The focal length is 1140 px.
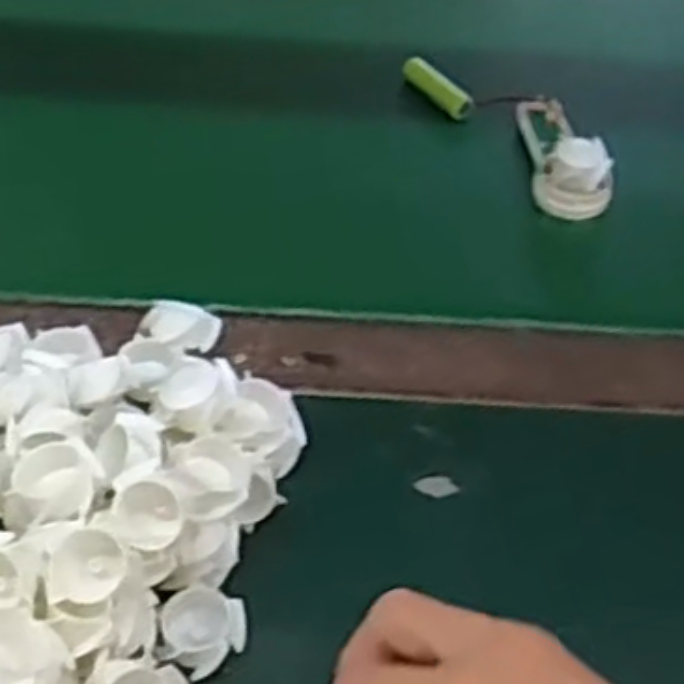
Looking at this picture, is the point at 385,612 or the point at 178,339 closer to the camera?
the point at 385,612

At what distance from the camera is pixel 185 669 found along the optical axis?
41.5 cm

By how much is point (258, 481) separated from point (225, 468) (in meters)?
0.018

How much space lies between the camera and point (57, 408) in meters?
0.444

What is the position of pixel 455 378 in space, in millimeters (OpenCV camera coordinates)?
(54, 17, 546)

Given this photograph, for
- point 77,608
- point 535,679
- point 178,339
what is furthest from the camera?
point 178,339

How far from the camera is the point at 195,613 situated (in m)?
0.425

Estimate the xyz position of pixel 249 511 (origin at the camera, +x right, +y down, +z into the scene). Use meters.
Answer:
(-0.036, 0.066, 0.449)

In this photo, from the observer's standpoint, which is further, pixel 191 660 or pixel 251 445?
pixel 251 445

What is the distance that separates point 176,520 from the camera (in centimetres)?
39.4

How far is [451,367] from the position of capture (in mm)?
547

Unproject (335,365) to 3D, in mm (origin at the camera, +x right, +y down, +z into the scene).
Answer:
(-3, 11, 519)

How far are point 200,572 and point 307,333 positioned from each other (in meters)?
0.153

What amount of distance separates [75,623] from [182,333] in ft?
0.503

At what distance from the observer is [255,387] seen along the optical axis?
1.543 feet

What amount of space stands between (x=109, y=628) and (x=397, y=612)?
0.311 ft

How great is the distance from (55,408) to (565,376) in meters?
0.233

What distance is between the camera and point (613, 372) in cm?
53.1

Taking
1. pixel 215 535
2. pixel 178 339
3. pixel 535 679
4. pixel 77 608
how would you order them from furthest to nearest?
pixel 178 339, pixel 215 535, pixel 77 608, pixel 535 679

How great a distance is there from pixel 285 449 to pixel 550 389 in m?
0.141

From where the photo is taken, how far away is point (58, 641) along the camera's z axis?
379 millimetres

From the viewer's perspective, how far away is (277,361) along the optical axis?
0.519 metres
